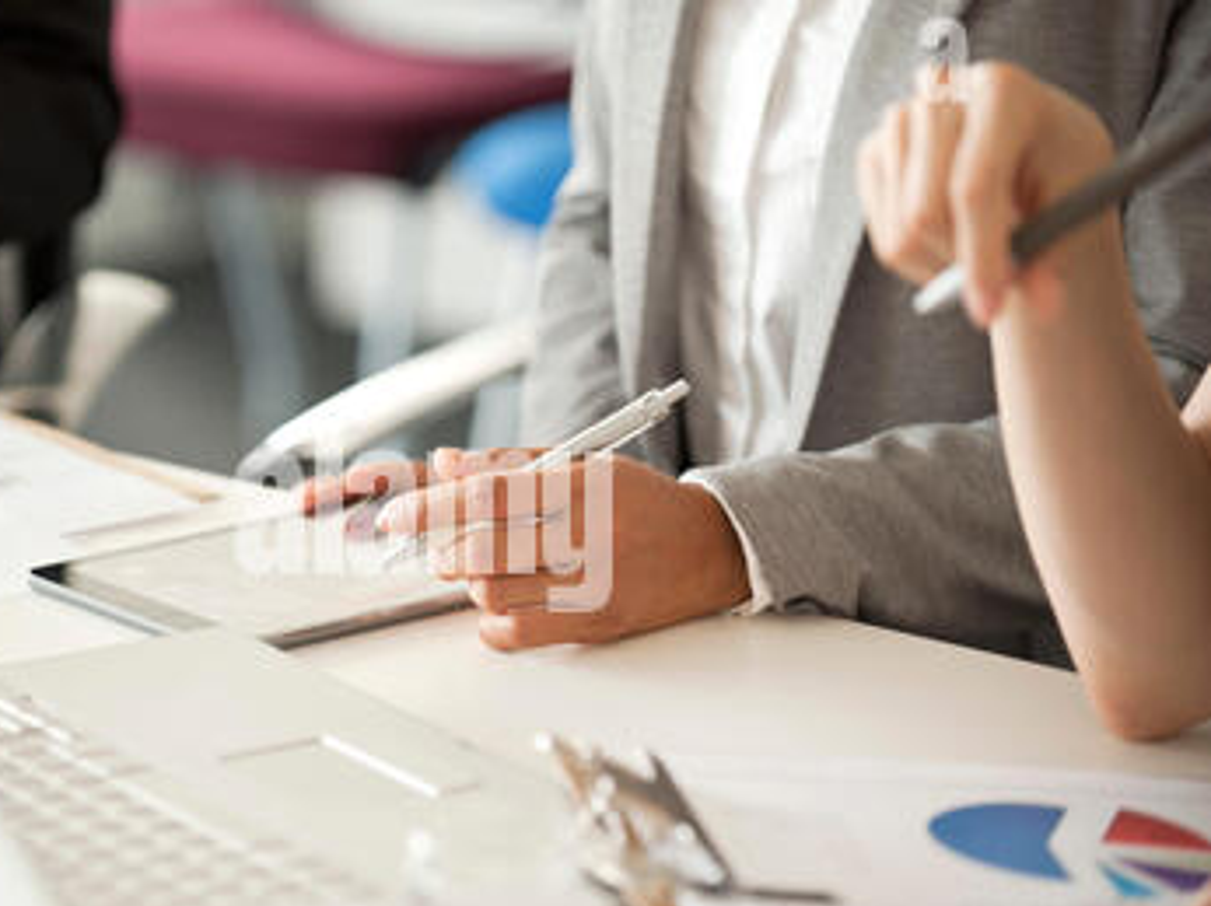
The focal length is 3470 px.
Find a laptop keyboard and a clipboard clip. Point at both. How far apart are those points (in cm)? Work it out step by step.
Laptop keyboard: at (145, 848), depth: about 105.6 cm
Clipboard clip: at (649, 830), depth: about 106.2 cm
Offset across the image: about 15.4 cm
Depth offset = 106.2 - 105.6 = 0.6 cm
Straight-line distance = sqrt(offset across the image^2 + depth offset^2) = sqrt(15.4^2 + 0.6^2) = 15.4 cm
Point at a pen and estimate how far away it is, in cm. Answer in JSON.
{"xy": [582, 446], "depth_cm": 129.0}
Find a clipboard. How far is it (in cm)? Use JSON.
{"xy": [705, 876], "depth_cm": 103.4}
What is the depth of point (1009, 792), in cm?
112.4
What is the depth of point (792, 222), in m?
1.55
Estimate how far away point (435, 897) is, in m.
1.04
